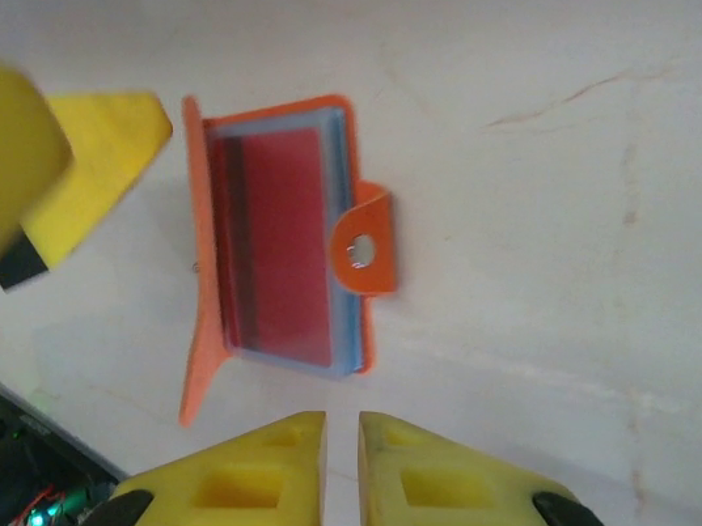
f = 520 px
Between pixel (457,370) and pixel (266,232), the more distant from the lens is pixel (266,232).
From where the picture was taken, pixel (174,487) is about 66 millimeters away.
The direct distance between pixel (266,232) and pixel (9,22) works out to 251 millimeters.
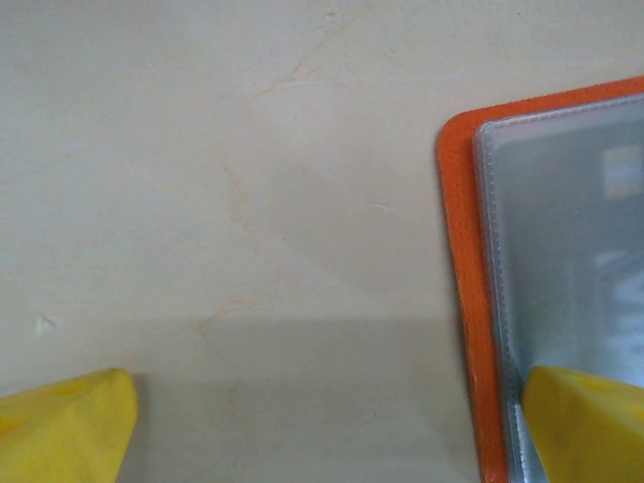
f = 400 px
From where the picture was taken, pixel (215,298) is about 97 millimeters away.
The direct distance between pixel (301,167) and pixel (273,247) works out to 20 millimeters.
